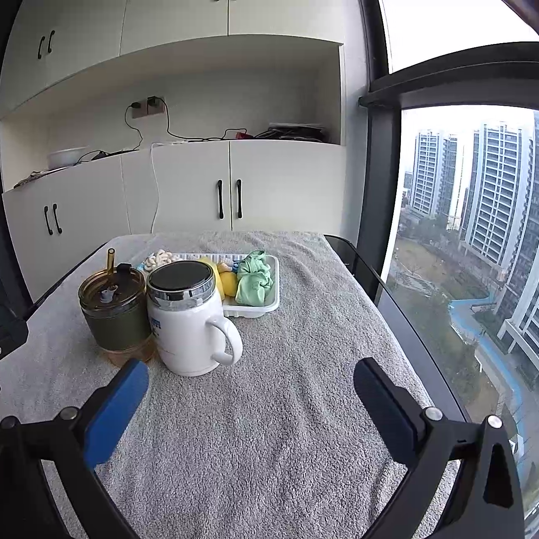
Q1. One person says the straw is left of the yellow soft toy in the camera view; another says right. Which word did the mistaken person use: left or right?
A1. Right.

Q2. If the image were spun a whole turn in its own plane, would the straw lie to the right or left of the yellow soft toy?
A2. Left.

